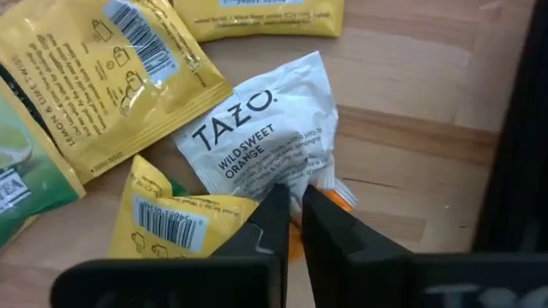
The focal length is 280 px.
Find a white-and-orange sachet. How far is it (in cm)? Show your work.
Position in the image: (256, 136)
Opposite edges: (194, 172), (335, 130)
Size in the image = √((335 − 194)² + (172 − 130)²) = 147 px
True size ≈ 5.8 cm
Distance = focal length × true size ÷ size in the image = 280 × 5.8 ÷ 147 = 11.0 cm
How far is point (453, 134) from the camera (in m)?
0.123
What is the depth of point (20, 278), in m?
0.118
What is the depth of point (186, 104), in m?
0.108
